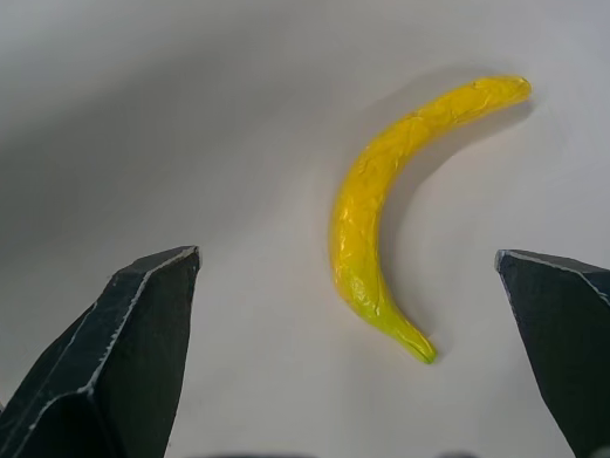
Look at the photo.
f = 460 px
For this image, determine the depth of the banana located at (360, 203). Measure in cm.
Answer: 19.3 cm
